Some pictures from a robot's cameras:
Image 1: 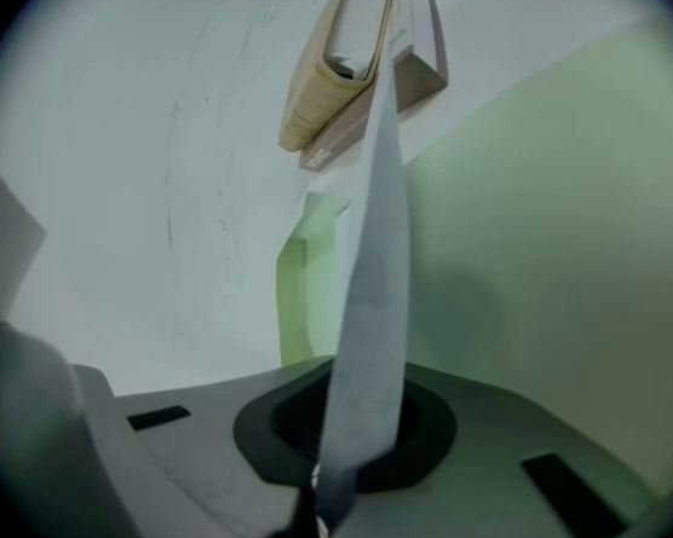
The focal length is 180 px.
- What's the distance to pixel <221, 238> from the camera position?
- The camera is 406 millimeters from pixel <221, 238>.
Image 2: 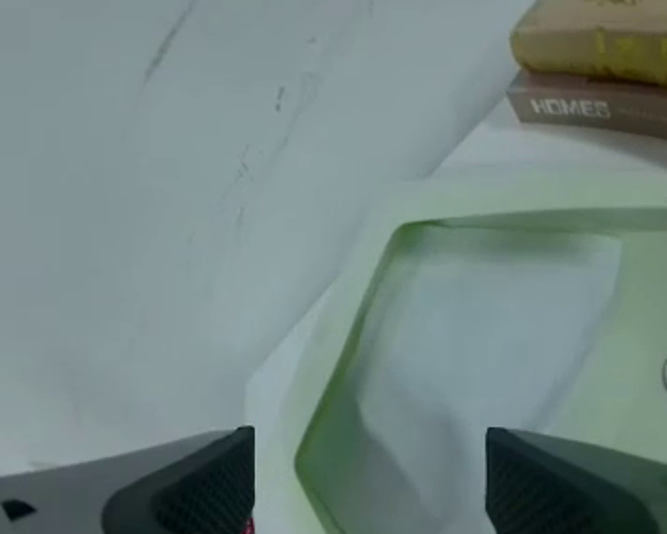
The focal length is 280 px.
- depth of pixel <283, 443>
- Pixel <283, 443> sits about 237 millimeters away.
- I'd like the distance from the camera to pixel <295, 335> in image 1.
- That's 347 millimeters.
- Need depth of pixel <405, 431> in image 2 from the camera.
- Approximately 205 millimeters.
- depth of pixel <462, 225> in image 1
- Maybe 104 millimeters.
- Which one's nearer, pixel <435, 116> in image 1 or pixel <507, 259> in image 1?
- Pixel <507, 259> in image 1, by the look of it.
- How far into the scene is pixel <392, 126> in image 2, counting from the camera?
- Its depth is about 328 millimeters.
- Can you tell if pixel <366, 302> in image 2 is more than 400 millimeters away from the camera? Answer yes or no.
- no
